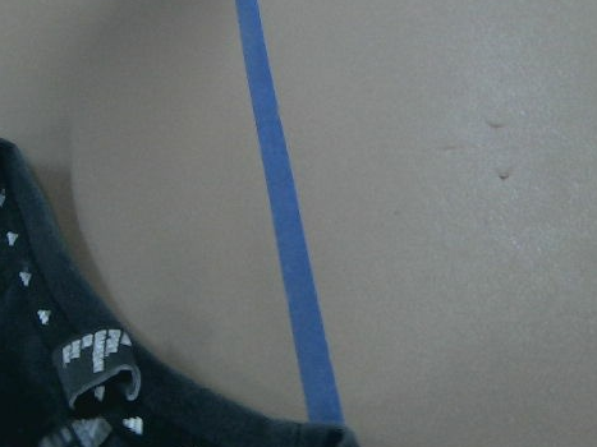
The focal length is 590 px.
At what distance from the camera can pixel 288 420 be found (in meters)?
0.17

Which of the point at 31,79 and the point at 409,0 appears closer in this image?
the point at 409,0

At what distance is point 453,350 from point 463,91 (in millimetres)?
97

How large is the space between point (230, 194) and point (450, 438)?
0.11 meters

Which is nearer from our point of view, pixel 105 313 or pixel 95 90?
pixel 105 313

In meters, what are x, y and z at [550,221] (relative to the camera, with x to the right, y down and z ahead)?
(0.079, -0.001, 0.185)

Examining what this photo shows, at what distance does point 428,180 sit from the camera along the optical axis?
0.20 m

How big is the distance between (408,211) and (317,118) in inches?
2.14

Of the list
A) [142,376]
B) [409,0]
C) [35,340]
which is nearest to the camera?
[142,376]

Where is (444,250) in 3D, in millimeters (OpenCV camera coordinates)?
(47, 9, 189)

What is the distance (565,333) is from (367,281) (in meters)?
0.06

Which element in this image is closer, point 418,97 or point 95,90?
point 418,97

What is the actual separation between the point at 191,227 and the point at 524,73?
0.13 meters

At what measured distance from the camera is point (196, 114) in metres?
0.24

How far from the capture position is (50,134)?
257mm

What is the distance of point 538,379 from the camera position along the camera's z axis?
0.16 m

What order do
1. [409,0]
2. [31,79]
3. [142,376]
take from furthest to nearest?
[31,79]
[409,0]
[142,376]

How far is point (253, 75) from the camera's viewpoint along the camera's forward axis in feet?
0.80

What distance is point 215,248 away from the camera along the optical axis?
21.0 cm

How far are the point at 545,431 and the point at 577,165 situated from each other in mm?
86

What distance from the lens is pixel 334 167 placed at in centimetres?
21.4

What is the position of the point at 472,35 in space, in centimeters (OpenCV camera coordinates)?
(6.7, -7.3, 22.8)

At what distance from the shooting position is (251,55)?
0.821ft
